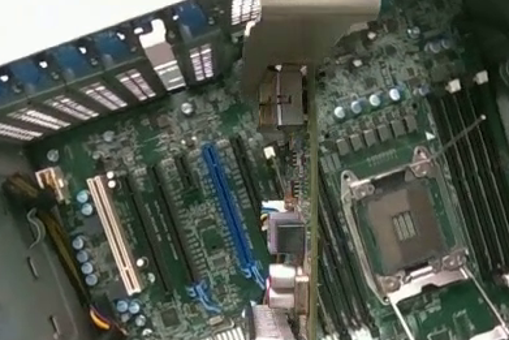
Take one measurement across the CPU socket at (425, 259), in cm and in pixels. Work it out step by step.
Actual span ≈ 7.4 cm
Edge pixels: (367, 285), (460, 244)
Apparent span = √((460 − 367)² + (285 − 244)²) = 102 px
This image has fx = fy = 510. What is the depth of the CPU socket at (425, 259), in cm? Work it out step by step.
Distance from the camera = focal length × actual span ÷ apparent span = 510 × 7.4 ÷ 102 = 37.0 cm
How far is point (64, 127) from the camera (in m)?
0.350
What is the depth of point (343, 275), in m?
0.372
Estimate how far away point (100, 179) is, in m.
0.350
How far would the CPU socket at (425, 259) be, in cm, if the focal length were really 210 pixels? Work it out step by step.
Distance from the camera = focal length × actual span ÷ apparent span = 210 × 7.4 ÷ 102 = 15.2 cm
